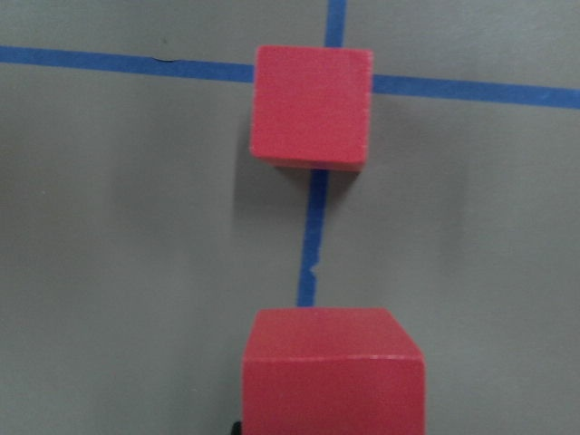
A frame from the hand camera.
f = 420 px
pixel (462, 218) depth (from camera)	0.221 meters.
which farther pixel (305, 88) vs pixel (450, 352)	Pixel (450, 352).
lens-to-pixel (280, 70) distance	0.184 meters.
